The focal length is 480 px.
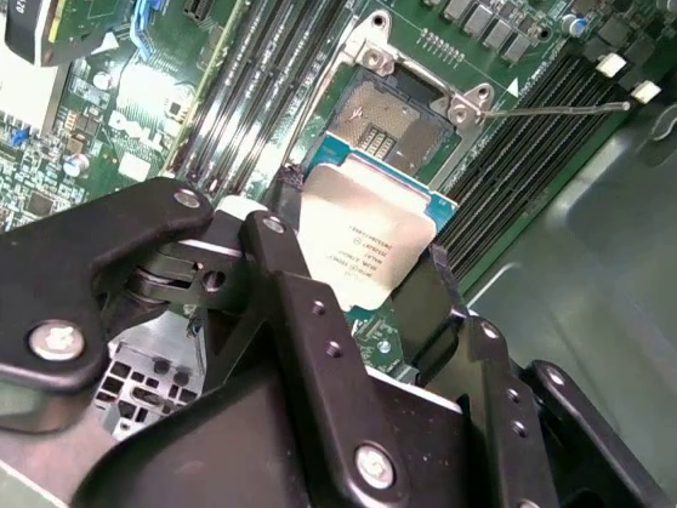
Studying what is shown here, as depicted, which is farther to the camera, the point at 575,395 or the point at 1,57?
the point at 1,57

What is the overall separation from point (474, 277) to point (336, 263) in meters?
0.136

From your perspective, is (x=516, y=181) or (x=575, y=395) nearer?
(x=575, y=395)

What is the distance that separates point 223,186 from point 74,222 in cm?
15.5

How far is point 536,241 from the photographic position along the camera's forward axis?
24.3cm

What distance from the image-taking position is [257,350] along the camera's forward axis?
92 mm

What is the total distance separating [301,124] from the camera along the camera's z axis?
0.721 ft

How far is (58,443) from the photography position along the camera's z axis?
60 mm

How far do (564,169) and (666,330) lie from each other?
9.7cm

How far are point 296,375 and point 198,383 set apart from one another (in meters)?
0.279

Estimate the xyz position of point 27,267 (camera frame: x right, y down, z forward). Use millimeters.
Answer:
(-45, 2, 68)

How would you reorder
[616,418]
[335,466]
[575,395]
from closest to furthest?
1. [335,466]
2. [575,395]
3. [616,418]

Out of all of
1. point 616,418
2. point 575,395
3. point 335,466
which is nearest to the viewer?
point 335,466

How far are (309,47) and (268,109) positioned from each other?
32 mm

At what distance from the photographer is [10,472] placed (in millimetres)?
54

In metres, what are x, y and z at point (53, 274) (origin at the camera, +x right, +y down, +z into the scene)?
(-0.042, 0.003, 0.069)

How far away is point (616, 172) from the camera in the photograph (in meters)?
0.221

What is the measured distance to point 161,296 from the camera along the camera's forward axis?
0.102 m

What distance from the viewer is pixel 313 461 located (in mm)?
63

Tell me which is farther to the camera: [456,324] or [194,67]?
[194,67]

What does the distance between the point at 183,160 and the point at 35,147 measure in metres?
0.074

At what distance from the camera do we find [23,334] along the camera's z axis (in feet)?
0.192

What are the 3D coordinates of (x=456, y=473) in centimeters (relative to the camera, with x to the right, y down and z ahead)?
(2.0, 3.7, 8.0)
